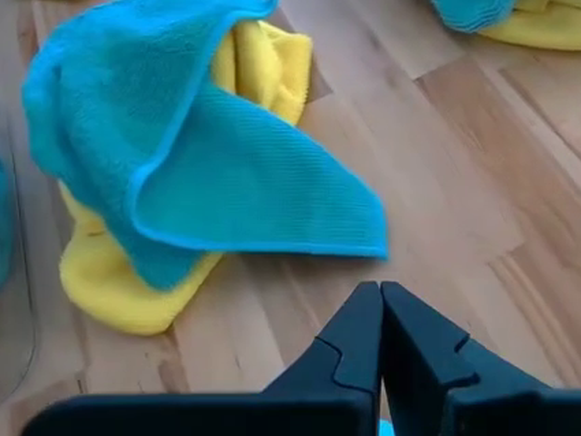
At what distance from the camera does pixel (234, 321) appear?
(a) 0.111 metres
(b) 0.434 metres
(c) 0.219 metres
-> c
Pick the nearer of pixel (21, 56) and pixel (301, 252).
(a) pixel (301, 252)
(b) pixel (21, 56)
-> a
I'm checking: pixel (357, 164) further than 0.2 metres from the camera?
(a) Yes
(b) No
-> a
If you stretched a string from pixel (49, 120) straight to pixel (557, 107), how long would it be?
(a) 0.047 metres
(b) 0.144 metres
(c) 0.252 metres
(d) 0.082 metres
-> c
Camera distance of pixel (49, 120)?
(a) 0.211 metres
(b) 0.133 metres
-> a
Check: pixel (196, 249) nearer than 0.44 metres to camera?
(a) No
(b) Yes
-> b
